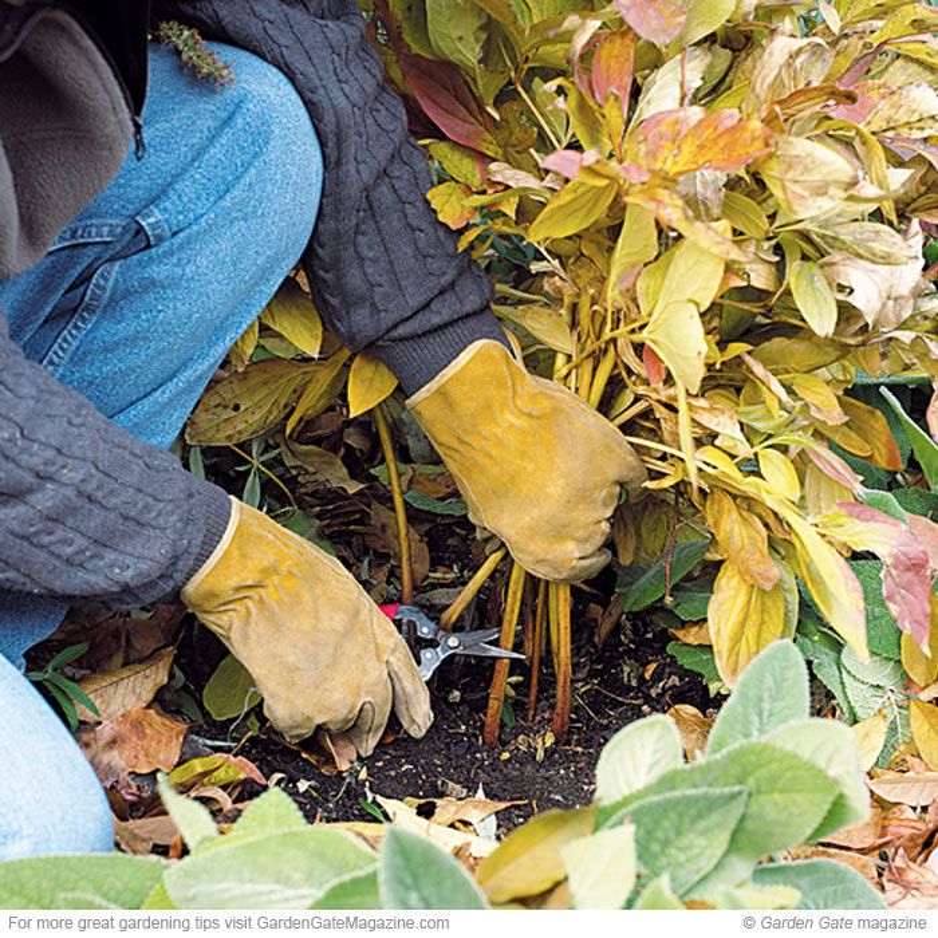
Before I pick it up, is the yellow leather glove seen at 307,635 wider than 0.27 metres?
A) No
B) Yes
A)
Measure longest side of the sweater cuff seen at 436,349.
A) 0.05 metres
B) 0.10 metres
B)
What's nearer the camera in this picture, the lamb's ear plant seen at 704,811 or the yellow leather glove seen at 307,635?
A) the lamb's ear plant
B) the yellow leather glove
A)
